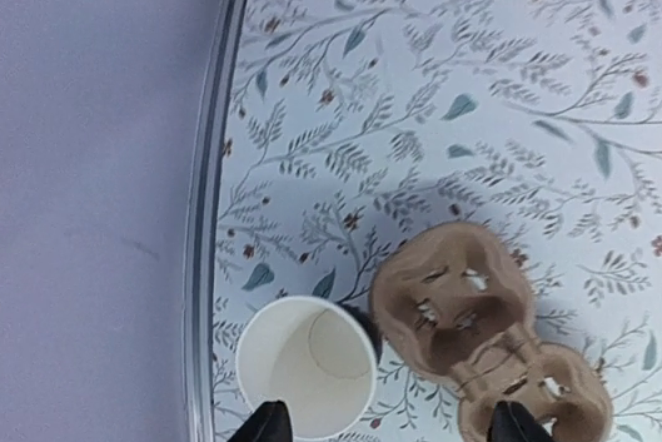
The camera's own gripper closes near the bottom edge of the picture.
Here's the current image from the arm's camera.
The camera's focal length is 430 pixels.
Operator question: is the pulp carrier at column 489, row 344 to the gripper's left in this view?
No.

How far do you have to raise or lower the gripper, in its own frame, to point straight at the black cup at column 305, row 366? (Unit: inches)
For the arm to point straight at the black cup at column 305, row 366, its up/down shift in the end effector's frame is 6.5 inches down.

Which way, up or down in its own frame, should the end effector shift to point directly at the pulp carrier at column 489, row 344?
For pointing at the pulp carrier at column 489, row 344, the required vertical shift in the end effector's frame is down.

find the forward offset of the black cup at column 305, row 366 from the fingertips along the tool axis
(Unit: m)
The black cup at column 305, row 366 is 0.171 metres ahead.

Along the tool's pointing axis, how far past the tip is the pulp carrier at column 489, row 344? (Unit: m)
It's 0.152 metres.

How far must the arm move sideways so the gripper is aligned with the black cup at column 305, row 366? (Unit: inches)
For the black cup at column 305, row 366: 2.7 inches to the left.

